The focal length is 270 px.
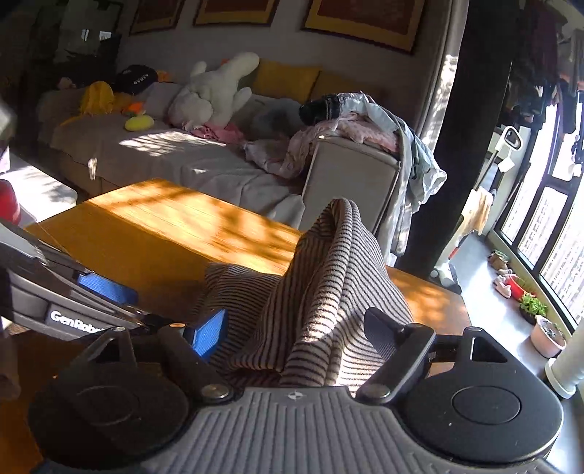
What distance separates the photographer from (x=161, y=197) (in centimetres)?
40.3

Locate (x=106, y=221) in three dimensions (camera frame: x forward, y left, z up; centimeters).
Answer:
(29.9, 25.2, 3.4)

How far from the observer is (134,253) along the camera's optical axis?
266mm

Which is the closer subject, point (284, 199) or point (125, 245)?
point (125, 245)

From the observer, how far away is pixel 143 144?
98.6 cm

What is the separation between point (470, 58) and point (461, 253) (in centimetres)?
192.6

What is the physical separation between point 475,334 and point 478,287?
85.47 inches

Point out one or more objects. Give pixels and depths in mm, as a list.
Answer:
- wooden bench (164, 226): 332 mm
- striped knit garment (328, 291): 133 mm

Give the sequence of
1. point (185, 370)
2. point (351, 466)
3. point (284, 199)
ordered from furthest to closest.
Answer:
point (284, 199) → point (185, 370) → point (351, 466)

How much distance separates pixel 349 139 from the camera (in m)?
0.742

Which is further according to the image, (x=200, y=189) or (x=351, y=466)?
(x=200, y=189)

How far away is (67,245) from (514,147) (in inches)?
74.67

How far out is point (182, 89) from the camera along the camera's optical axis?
4.601 feet

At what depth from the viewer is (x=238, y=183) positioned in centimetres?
84.2

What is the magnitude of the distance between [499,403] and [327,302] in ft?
0.300

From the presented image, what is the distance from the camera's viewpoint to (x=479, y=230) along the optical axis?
132.8cm

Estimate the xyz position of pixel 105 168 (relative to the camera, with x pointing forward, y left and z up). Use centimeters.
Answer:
(104.6, 91.8, 38.2)

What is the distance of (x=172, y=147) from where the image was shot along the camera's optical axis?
0.984 metres
